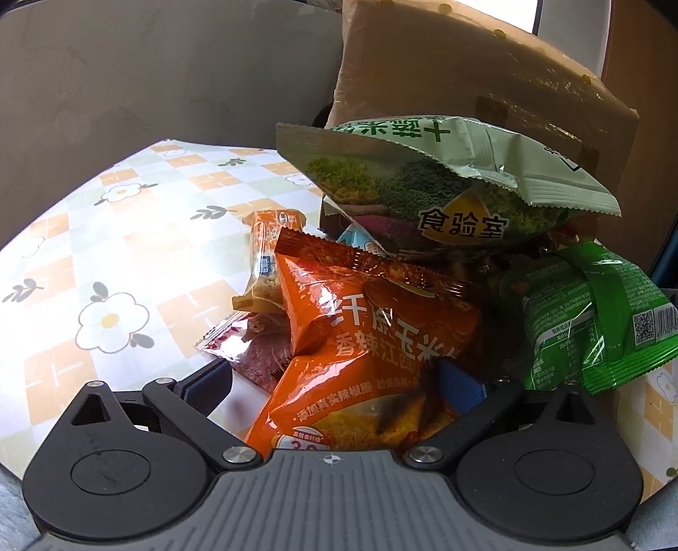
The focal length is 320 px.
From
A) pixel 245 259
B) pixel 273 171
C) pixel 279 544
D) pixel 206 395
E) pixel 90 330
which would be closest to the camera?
pixel 279 544

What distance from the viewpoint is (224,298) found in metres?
0.192

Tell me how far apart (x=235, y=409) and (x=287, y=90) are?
1.339 m

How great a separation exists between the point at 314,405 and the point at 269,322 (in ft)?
0.247

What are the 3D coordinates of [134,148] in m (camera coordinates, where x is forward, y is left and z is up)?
(0.796, 0.699, 0.442)

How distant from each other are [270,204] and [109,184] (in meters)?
0.241

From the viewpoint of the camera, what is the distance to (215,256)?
226 millimetres

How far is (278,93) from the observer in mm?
1110

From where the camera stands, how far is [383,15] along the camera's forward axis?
5.56 inches

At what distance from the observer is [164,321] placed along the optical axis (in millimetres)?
168

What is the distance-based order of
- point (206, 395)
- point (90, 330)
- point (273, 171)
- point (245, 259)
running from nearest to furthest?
1. point (206, 395)
2. point (90, 330)
3. point (245, 259)
4. point (273, 171)

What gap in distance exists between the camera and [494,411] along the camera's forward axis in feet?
0.237

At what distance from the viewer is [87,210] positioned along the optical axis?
0.835 feet

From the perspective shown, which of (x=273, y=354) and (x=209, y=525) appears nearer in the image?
(x=209, y=525)

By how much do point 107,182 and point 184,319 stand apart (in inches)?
12.26

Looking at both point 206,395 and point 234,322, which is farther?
point 234,322

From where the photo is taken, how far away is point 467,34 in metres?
0.138

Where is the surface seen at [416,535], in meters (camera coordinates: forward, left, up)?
(0.038, -0.012, -0.042)

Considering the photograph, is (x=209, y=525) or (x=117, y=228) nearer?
(x=209, y=525)

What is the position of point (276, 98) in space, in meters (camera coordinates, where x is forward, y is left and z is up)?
(1.119, 0.286, 0.757)

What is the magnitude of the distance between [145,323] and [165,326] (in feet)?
0.048

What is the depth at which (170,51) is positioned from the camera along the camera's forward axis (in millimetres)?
696

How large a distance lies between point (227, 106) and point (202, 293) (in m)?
1.088
